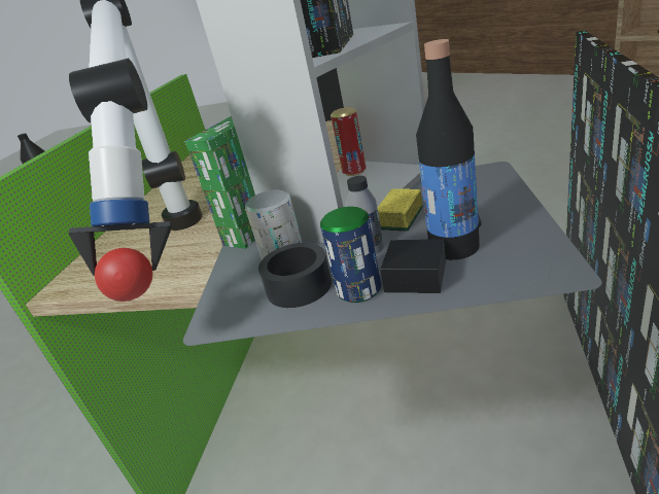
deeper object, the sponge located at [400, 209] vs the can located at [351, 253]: sponge
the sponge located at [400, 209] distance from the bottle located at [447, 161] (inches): 7
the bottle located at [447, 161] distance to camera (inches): 26
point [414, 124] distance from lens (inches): 39
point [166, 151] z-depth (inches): 38
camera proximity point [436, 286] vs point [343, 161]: point [436, 286]
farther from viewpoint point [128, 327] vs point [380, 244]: point [128, 327]
